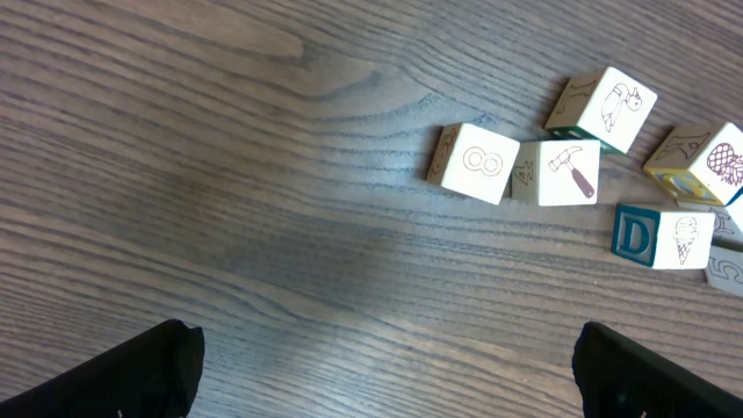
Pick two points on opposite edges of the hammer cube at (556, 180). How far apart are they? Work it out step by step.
Real size: about 2.9 cm
Opposite edges: (556, 141), (556, 204)
Size in pixels = 204 - 141 = 63 px
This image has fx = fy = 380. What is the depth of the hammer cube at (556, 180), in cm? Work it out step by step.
Depth = focal length * real size / size in pixels = 380 * 2.9 / 63 = 17.5 cm
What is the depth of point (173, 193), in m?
0.184
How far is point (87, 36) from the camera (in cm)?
17.0
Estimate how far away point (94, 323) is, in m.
0.189
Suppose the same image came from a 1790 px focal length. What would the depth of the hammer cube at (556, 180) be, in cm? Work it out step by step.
Depth = focal length * real size / size in pixels = 1790 * 2.9 / 63 = 82.4 cm
